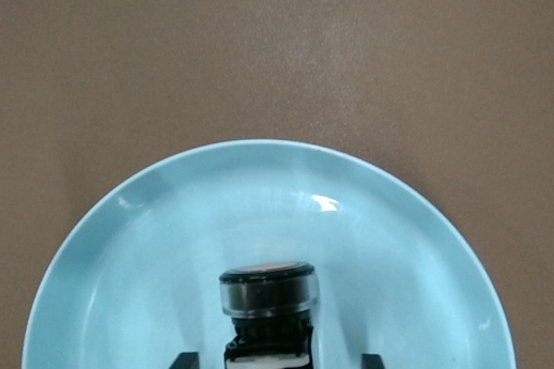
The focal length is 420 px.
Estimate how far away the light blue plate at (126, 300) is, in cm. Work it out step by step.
Real size ≈ 17.5 cm
Edges: (32, 311), (502, 311)
Apparent size = 502 - 32 = 470 px
Distance from the camera = focal length × real size / apparent size = 420 × 17.5 / 470 = 15.6 cm
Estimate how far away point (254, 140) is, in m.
0.154
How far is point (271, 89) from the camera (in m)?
0.170
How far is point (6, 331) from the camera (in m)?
0.179
